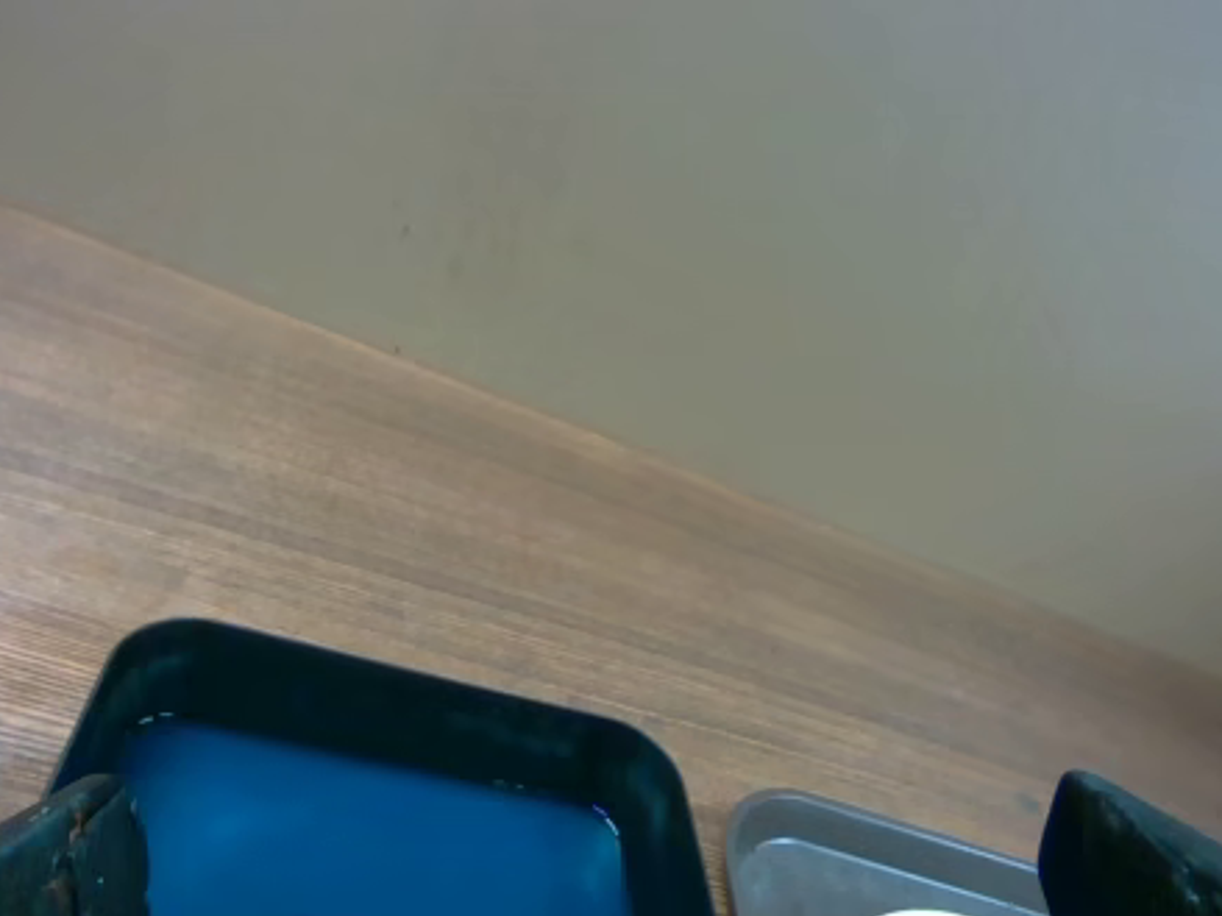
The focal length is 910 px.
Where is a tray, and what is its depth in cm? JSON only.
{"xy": [379, 797], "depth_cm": 30.1}
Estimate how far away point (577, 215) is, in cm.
56.0
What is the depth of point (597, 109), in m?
0.528
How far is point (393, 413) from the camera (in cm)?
53.9
